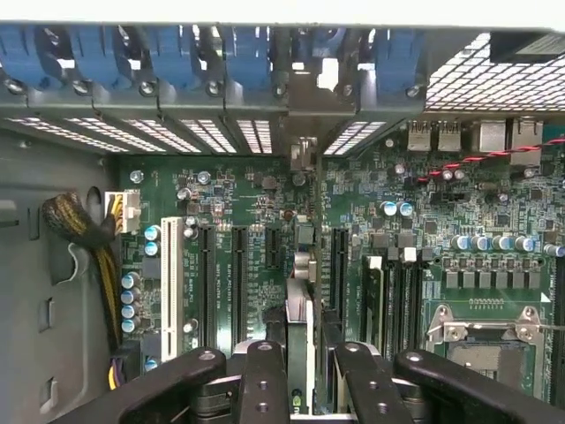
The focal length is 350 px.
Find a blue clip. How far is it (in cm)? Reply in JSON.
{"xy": [99, 49], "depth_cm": 9.1}
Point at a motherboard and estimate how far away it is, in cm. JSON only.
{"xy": [436, 262], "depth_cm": 21.7}
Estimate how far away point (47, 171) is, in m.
0.16
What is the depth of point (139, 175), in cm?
21.2
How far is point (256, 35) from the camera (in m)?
0.09
